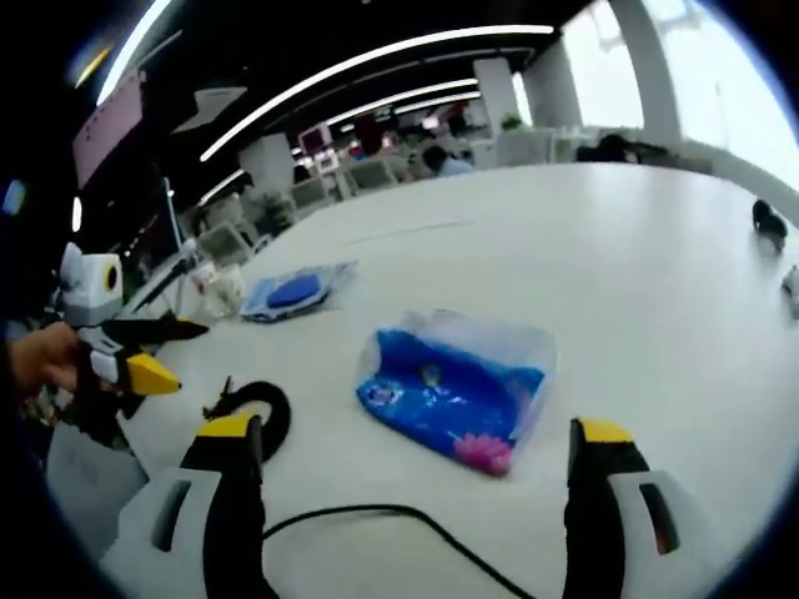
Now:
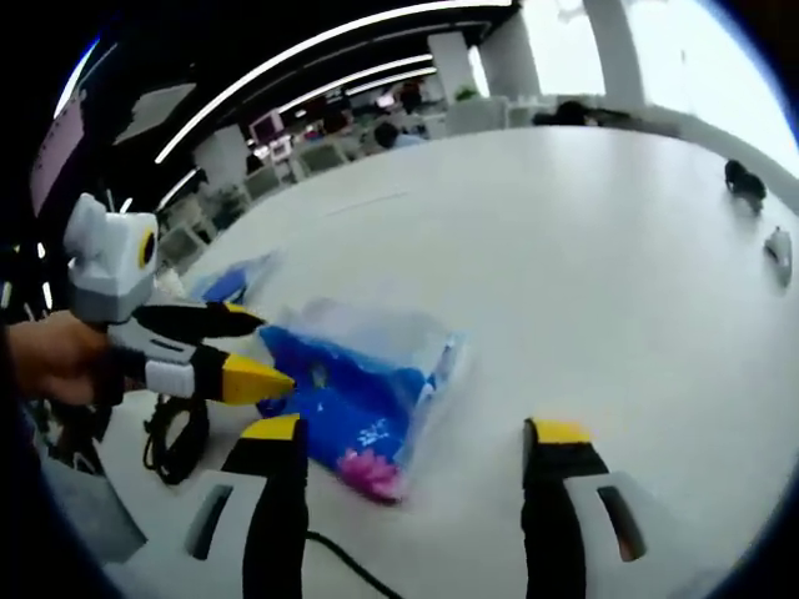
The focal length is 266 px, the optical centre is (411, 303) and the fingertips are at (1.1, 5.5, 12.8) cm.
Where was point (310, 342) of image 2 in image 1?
[433, 346]
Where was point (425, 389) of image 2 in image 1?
[541, 385]
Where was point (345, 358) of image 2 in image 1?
[467, 360]
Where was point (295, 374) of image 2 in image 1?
[406, 374]
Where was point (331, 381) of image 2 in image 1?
[444, 379]
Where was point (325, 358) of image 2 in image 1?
[444, 360]
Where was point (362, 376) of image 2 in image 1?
[480, 374]
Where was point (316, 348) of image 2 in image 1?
[438, 351]
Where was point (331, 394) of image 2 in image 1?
[443, 391]
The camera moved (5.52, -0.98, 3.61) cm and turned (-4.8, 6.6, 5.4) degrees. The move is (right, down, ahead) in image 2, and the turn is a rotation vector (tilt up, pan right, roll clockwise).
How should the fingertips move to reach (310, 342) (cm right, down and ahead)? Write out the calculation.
In image 1: (433, 346)
Lens distortion: small
Corrected for the turn = (433, 346) rotated by (4.8, -6.6, -5.4) degrees = (405, 322)
Parallax in x = 405 - 310 = 95 px
Pixels from centre = 405 - 411 = -6 px
Depth = (focal length × move right - pixels from centre × move ahead) / parallax = (266 × 5.52 - (-6) × 3.61) / 95 = (1468.32 - (-21.66)) / 95 = 1489.98 / 95 = 15.7 cm
Right of the camera ≈ -6.3 cm
Down from the camera ≈ 2.4 cm
Offset = (right, down, depth) - fingertips = (-6.3, 2.4, 15.7) - (1.1, 5.5, 12.8) = (-7.4, -3.1, 2.9) cm
Between the fingers? no
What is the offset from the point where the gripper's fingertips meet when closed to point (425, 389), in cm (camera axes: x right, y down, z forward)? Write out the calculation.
In image 1: (541, 385)
Lens distortion: too large to triangulate
Estimated depth ≈ 11.8 cm
Right of the camera ≈ 0.7 cm
Down from the camera ≈ 4.0 cm
Offset = (right, down, depth) - fingertips = (0.7, 4.0, 11.8) - (1.1, 5.5, 12.8) = (-0.4, -1.5, -1.0) cm
Between the fingers? maybe
